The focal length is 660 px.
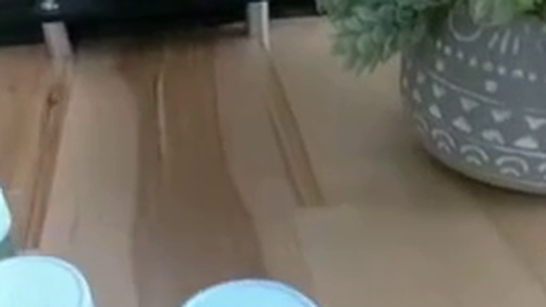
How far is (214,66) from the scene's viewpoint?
33.1 centimetres

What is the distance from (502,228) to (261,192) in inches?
3.22

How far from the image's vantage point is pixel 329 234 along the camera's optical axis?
0.722 ft

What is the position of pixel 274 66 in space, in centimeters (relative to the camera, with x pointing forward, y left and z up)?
(32.9, 0.0, 4.2)

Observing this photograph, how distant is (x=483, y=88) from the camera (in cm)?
20.7

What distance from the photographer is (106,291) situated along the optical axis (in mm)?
198

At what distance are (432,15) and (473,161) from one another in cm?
5.1

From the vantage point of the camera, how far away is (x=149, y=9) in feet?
1.140

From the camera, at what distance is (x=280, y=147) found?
0.873 feet

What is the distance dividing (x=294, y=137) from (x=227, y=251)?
74 mm

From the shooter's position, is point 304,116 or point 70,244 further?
point 304,116

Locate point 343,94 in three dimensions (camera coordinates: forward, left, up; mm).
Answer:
(302, -30, 25)

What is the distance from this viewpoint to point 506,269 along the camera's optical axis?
0.672 ft

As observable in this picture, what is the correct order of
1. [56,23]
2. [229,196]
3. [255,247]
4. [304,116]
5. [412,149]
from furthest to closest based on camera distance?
[56,23]
[304,116]
[412,149]
[229,196]
[255,247]

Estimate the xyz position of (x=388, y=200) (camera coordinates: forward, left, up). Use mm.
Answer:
(236, -40, -17)

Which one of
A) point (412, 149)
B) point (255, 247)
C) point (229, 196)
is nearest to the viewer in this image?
point (255, 247)

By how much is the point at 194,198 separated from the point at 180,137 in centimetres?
4.4

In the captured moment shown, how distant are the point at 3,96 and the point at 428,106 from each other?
198 millimetres

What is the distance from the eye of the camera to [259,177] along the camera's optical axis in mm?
248

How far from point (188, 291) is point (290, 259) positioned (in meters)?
0.035

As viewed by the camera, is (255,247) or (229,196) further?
(229,196)

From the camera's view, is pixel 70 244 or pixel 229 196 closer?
pixel 70 244

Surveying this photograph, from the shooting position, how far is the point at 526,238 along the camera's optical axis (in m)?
0.217
